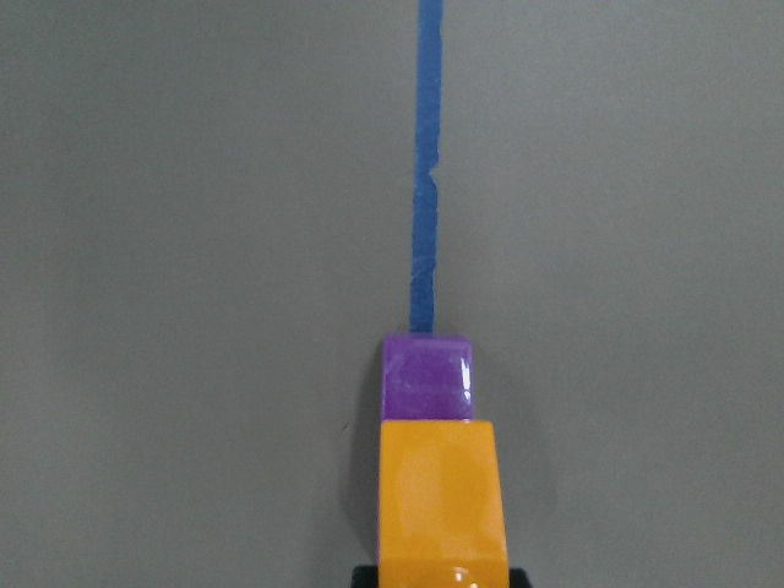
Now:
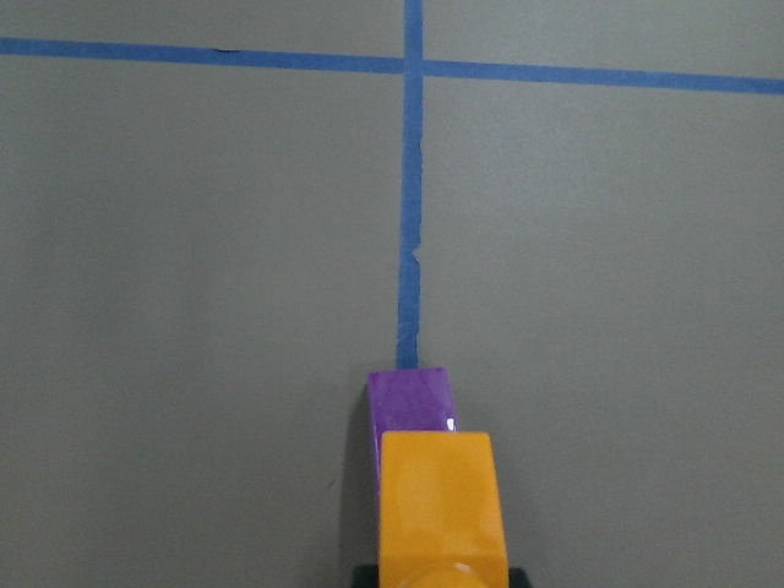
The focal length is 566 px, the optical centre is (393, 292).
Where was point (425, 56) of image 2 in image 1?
out of view
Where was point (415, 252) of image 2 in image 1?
[433, 172]
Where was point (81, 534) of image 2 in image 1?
[104, 477]
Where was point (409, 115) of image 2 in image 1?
out of view
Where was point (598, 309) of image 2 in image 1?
[641, 237]
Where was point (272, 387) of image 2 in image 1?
[279, 331]
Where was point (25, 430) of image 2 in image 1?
[31, 378]
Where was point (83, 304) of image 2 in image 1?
[66, 243]
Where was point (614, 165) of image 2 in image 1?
[681, 50]
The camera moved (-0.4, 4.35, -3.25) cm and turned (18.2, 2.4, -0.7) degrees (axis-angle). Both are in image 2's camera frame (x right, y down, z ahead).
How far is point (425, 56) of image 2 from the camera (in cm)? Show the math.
In image 1: out of view, so can't triangulate
Depth by eye ~ 29.5 cm
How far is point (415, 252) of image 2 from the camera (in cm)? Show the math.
In image 1: (433, 172)
Lens distortion: small
Corrected for the turn = (433, 172) rotated by (-18.2, -2.4, 0.7) degrees = (409, 354)
Shift in y = 354 - 252 = 102 px
Pixels from centre = 354 - 292 = 62 px
Depth = (focal length * move down - pixels from centre * move ahead) / shift = (566 * 4.35 - 62 * (-3.25)) / 102 = (2462.1 - (-201.5)) / 102 = 2663.6 / 102 = 26.1 cm
